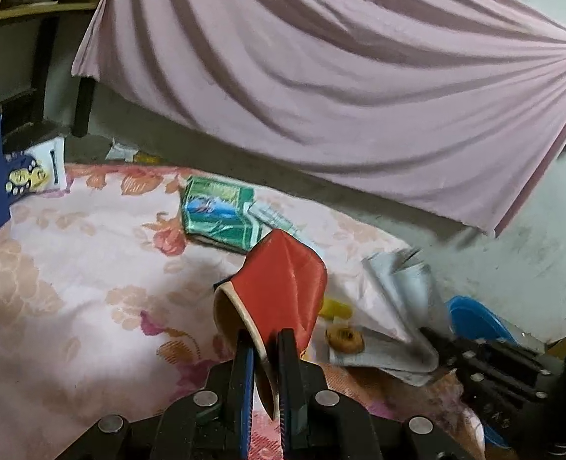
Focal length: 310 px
depth of the spot at pixel (51, 336) ... 4.2 inches
depth of the spot at pixel (241, 390) ... 2.9 inches
the spot at pixel (95, 140) camera depth ... 41.4 inches
camera-to-spot at pixel (399, 162) distance ... 39.3 inches
sensor-to-spot at pixel (370, 199) distance ... 47.3 inches
